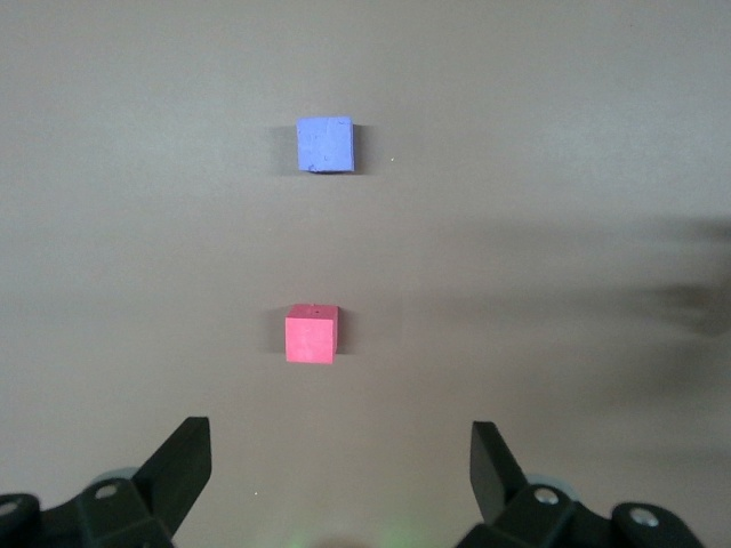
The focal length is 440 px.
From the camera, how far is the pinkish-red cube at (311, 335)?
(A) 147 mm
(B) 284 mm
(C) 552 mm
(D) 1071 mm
C
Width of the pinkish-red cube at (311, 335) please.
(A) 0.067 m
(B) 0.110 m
A
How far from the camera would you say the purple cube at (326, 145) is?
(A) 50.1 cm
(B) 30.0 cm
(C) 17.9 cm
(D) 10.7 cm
A
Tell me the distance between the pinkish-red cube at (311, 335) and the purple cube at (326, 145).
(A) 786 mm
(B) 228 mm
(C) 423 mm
B
